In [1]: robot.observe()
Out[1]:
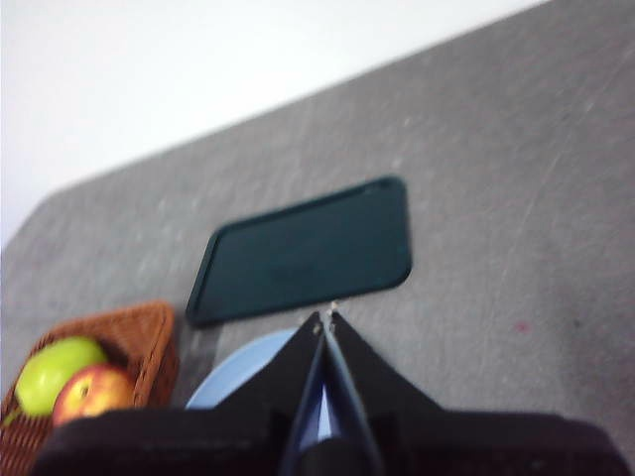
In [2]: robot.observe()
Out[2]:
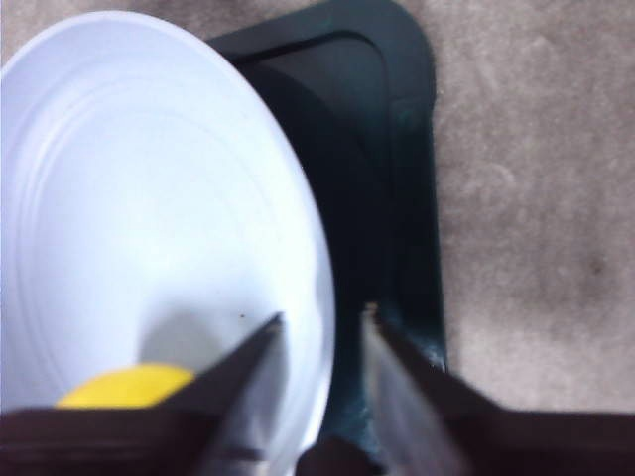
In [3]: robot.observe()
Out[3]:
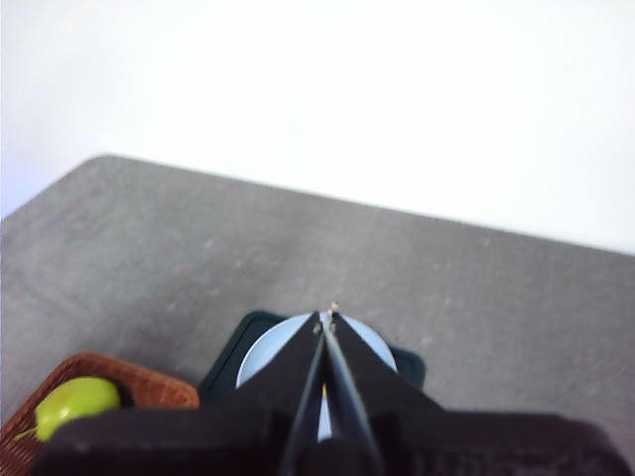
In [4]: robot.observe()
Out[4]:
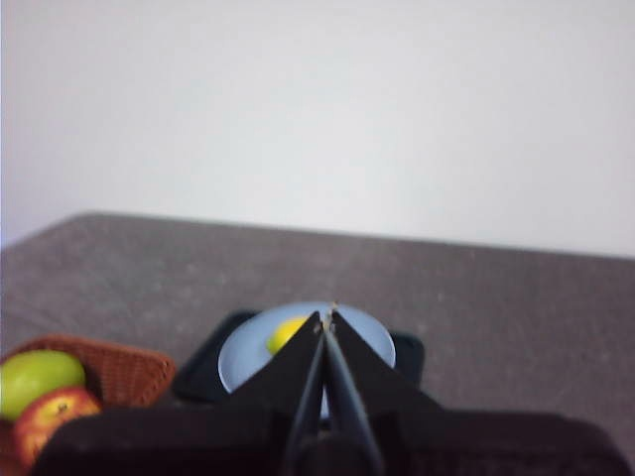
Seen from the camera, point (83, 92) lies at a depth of 0.921 m.
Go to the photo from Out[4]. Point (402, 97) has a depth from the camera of 0.740 m.
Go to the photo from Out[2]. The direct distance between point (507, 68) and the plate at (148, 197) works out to 0.138 m.
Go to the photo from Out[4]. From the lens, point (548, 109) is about 0.683 m away.
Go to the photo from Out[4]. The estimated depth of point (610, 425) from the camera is 0.434 m.
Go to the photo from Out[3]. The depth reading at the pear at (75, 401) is 0.487 m.
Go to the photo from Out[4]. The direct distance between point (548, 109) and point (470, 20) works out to 0.179 m.
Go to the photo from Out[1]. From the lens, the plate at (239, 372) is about 0.411 m away.
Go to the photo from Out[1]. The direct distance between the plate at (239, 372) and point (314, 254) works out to 0.146 m.
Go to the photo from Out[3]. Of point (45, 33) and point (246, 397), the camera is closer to point (246, 397).
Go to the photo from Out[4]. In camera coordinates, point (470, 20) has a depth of 0.668 m.
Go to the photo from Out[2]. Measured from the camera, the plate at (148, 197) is 0.181 m away.
